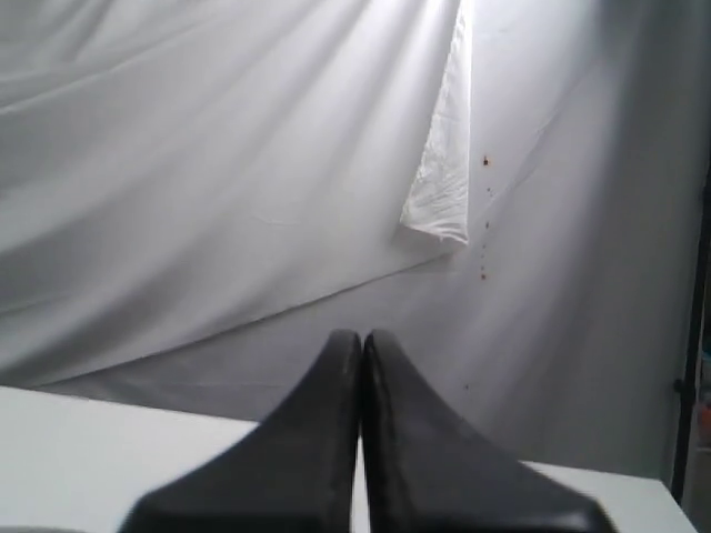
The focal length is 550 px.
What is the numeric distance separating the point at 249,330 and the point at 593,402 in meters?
0.798

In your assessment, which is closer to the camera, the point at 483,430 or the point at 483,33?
the point at 483,33

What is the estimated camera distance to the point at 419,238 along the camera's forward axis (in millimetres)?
1206

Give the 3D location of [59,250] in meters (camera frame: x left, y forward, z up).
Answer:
(0.661, 1.245, -0.017)

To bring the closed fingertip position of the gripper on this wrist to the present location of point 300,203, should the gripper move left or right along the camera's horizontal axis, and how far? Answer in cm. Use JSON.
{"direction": "left", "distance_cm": 11.7}

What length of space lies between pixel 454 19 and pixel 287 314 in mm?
731

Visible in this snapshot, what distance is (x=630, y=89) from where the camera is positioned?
3.725ft

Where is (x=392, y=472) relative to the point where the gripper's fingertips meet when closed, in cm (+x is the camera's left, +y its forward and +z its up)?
(-0.3, -5.6, 0.7)

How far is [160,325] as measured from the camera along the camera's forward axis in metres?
1.270

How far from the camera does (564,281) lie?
1.210m

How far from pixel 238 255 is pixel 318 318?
0.230 metres

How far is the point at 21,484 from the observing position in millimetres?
567

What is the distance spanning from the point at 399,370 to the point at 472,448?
0.026 meters

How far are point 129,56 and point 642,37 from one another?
3.485 ft

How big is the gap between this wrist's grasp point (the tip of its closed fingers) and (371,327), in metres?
1.142

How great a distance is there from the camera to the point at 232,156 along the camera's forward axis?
1.192 metres

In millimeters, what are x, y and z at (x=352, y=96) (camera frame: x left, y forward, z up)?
(0, 1162, 311)

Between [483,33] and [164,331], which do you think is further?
[164,331]

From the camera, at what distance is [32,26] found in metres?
1.134

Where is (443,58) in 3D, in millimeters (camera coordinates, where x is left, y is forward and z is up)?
(-189, 1142, 383)

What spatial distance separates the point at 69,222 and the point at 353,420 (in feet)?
4.294

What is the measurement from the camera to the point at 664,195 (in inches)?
45.91

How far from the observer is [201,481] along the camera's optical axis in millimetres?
61

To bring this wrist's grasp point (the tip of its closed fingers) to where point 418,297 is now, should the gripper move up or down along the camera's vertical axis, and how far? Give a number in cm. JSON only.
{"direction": "down", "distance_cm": 8.9}

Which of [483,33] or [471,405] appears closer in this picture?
[483,33]
